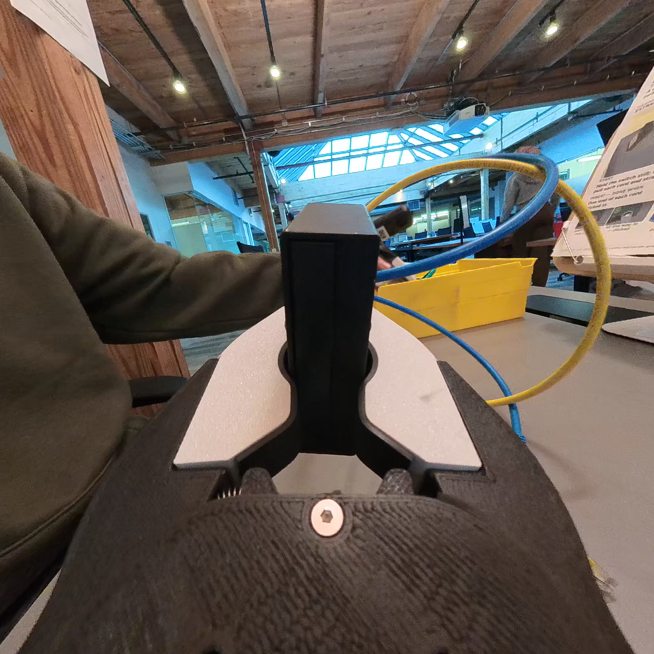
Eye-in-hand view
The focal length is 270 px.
How much more distant than the spot at pixel (71, 328) is the spot at pixel (529, 30)? Use a full sentence. Answer: The depth of the spot at pixel (529, 30) exceeds that of the spot at pixel (71, 328) by 337.3 centimeters.
Say the depth of the spot at pixel (559, 576). Use a full sentence. Answer: The range from the camera to the spot at pixel (559, 576) is 4.6 centimeters.
Which of the spot at pixel (456, 370) and the spot at pixel (309, 44) is at the front, depth-wise? Use a full sentence. Answer: Depth-wise, of the spot at pixel (456, 370) and the spot at pixel (309, 44), the nearer is the spot at pixel (456, 370).
How far off is the spot at pixel (25, 217) from the spot at pixel (309, 44)? Use a full sentence. Answer: The direct distance between the spot at pixel (309, 44) and the spot at pixel (25, 217) works out to 469.0 centimeters.
Identify the one closer to the camera: the spot at pixel (219, 24) or the spot at pixel (25, 217). Use a full sentence. Answer: Measured from the camera, the closer of the spot at pixel (219, 24) and the spot at pixel (25, 217) is the spot at pixel (25, 217).
